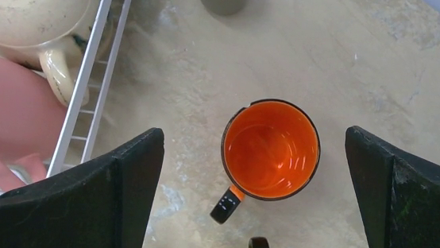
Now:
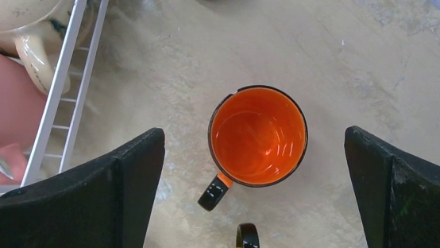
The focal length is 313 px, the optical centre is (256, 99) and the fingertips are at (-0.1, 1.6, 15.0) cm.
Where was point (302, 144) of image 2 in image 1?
[315, 158]
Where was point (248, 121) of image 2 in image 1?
[261, 134]
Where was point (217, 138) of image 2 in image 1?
[229, 151]
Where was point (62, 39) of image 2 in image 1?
[83, 53]
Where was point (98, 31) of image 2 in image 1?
[117, 45]
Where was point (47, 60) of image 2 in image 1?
[68, 73]
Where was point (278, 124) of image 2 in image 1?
[290, 137]
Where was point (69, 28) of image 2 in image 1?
[90, 42]
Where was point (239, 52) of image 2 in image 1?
[252, 65]
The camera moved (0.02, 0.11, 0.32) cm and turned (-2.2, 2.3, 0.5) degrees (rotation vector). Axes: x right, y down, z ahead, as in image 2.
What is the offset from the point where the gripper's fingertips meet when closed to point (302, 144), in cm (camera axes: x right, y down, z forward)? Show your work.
Match in image 1: (315, 158)
Lens distortion: small
With the camera's turn undone = (315, 158) rotated by (2.2, -2.3, -0.5) degrees = (302, 145)
Disparity in y = 145 - 144 = 1 px, too small to triangulate
Depth by eye ≈ 27.6 cm
Right of the camera = (x - centre x) * depth / focal length = (302 - 256) * 27.6 / 313 = 4.1 cm
Down from the camera = (y - centre y) * depth / focal length = (144 - 99) * 27.6 / 313 = 4.0 cm
From the fingertips = (right, down, depth) - fingertips = (4.1, 4.0, 27.6) - (-0.1, 1.6, 15.0) = (4.2, 2.4, 12.6) cm
Between the fingers? no
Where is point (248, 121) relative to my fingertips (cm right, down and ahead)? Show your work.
Match in image 1: (261, 134)
Lens distortion: small
With the camera's turn undone = (261, 134) rotated by (2.2, -2.3, -0.5) degrees = (249, 122)
Disparity in x = 249 - 248 = 1 px, too small to triangulate
Depth by eye ≈ 35.1 cm
Right of the camera = (x - centre x) * depth / focal length = (248 - 256) * 35.1 / 313 = -0.9 cm
Down from the camera = (y - centre y) * depth / focal length = (121 - 99) * 35.1 / 313 = 2.5 cm
From the fingertips = (right, down, depth) - fingertips = (-0.9, 2.5, 35.1) - (-0.1, 1.6, 15.0) = (-0.8, 0.9, 20.1) cm
Between the fingers? no
